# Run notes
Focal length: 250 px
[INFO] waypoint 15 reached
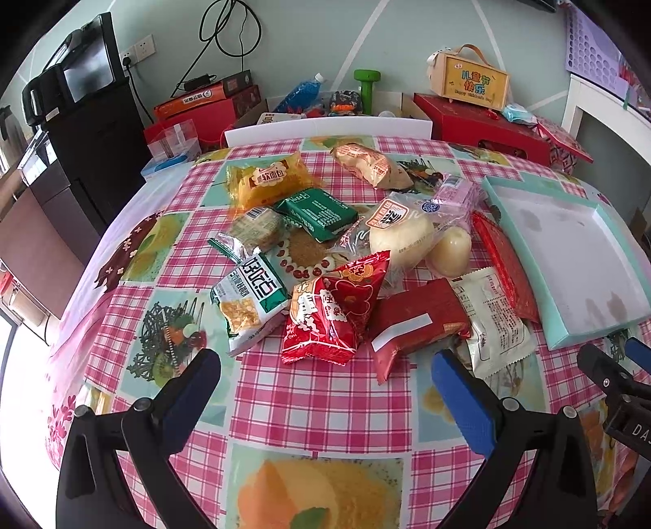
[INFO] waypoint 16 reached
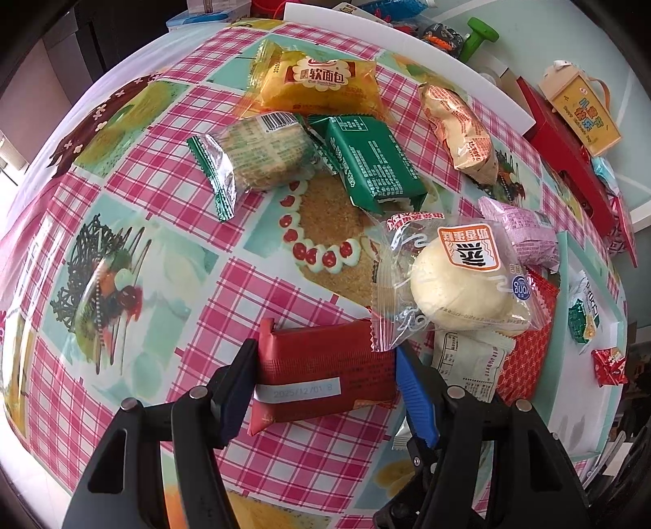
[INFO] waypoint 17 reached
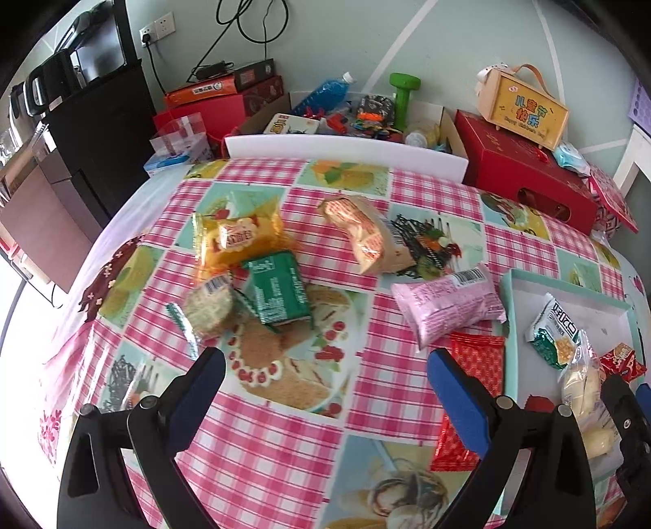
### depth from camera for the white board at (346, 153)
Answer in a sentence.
It's 33.8 centimeters away.

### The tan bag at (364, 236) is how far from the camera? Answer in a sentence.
Its depth is about 21.2 centimeters.

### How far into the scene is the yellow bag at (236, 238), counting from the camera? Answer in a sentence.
The yellow bag at (236, 238) sits about 21.5 centimeters away.

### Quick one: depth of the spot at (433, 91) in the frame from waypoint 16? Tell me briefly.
14.6 centimeters, roughly.

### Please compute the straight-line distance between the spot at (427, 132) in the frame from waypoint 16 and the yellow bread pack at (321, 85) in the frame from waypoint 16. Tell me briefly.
Estimated: 10.7 centimeters.

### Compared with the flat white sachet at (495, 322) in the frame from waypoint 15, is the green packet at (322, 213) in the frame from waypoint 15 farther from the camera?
Yes

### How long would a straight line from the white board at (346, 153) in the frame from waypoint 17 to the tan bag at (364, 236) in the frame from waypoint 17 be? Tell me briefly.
Close to 19.7 centimeters.

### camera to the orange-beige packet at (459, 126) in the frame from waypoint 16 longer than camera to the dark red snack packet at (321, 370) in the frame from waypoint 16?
Yes

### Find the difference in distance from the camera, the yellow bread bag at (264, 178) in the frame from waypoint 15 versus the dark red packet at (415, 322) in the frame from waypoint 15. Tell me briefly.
Around 9.2 centimeters, I think.

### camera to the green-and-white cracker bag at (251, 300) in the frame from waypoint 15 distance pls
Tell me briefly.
Close to 17.3 centimeters.

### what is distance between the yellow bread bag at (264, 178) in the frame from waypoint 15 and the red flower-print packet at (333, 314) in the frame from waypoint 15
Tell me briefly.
~18.4 centimeters

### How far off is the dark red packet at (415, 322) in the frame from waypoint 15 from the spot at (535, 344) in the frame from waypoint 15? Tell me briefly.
Roughly 12.5 centimeters.

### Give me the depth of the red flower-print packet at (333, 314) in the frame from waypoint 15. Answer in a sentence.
That's 13.5 centimeters.

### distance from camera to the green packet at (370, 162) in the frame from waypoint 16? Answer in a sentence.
Its depth is about 12.8 centimeters.

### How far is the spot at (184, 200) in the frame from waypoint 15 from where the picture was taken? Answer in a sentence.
I'd estimate 30.8 centimeters.

